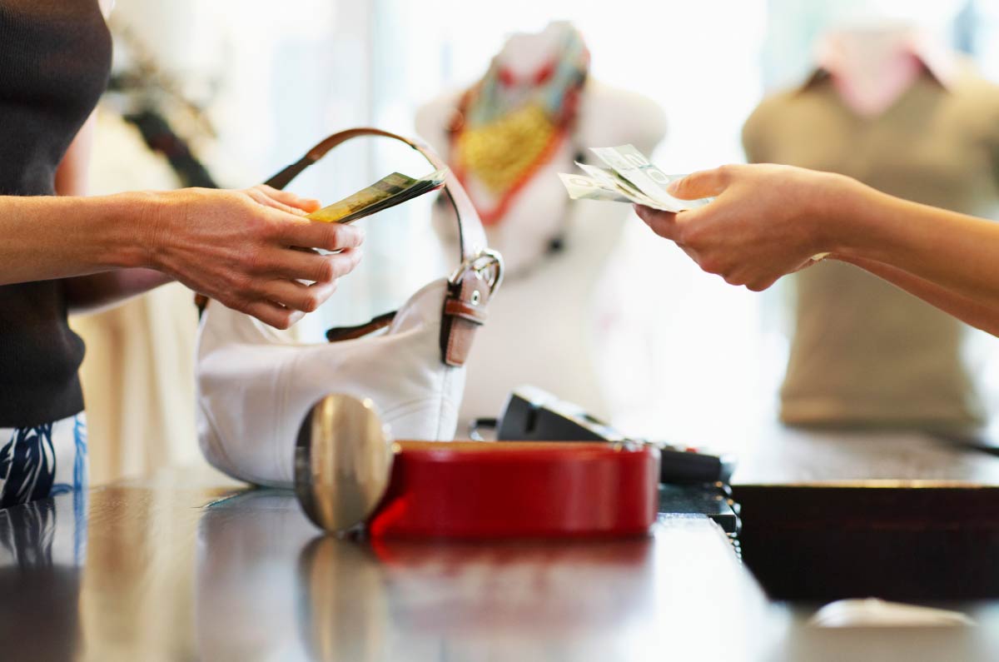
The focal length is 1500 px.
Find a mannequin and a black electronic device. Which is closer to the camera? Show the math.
Mannequin: at (528, 236), depth ≈ 210.9 cm
Black electronic device: at (584, 426), depth ≈ 138.1 cm
Compare the depths: 138.1 < 210.9
Closer to the camera: black electronic device
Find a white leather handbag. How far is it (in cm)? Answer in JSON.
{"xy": [351, 360], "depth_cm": 125.0}
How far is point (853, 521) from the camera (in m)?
1.375
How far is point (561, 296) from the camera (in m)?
2.116
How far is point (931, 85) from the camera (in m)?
2.322
